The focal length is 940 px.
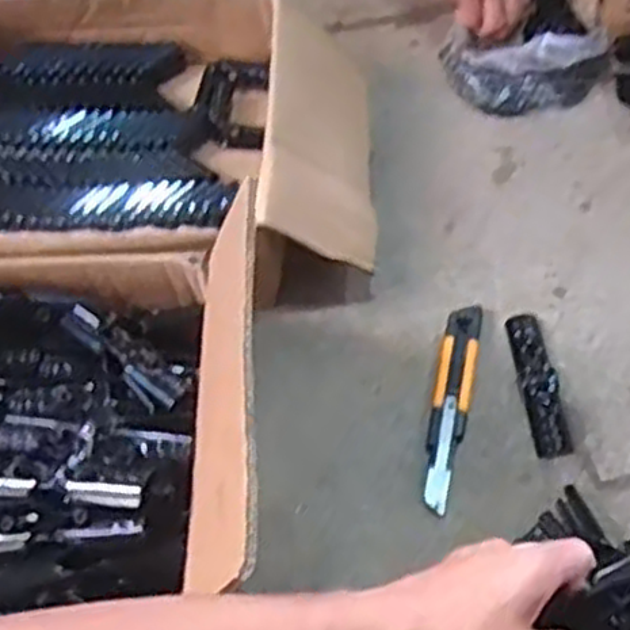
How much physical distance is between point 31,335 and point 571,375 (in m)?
0.449

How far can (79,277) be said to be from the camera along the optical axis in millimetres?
782

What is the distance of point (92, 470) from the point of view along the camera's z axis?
2.094ft

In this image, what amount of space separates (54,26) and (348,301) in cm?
40.5

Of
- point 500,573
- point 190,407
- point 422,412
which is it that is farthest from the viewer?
point 422,412

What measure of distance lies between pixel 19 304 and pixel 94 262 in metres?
0.066

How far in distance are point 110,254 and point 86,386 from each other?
120mm

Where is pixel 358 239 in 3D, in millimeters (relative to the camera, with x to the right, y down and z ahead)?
(39, -68, 829)

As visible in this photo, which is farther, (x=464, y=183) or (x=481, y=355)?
(x=464, y=183)

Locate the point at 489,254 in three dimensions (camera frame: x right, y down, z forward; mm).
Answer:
(167, -58, 883)

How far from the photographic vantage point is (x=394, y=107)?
3.218ft

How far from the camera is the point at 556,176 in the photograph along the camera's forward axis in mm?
922

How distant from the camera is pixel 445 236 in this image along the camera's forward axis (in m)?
0.898

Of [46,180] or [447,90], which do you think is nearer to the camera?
[46,180]

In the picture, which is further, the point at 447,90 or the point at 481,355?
the point at 447,90

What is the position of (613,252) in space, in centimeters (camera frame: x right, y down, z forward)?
(28.4, -5.9, 87.1)

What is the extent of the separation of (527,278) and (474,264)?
5.1 cm

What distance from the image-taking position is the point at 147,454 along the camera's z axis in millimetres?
647

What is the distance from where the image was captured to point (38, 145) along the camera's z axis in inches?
35.08

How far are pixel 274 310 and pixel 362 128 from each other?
0.208 metres

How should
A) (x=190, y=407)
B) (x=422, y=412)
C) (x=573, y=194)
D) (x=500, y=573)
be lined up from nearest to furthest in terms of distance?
(x=500, y=573)
(x=190, y=407)
(x=422, y=412)
(x=573, y=194)

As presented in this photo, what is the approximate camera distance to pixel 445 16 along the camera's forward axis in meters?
1.050

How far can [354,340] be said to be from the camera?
840 mm
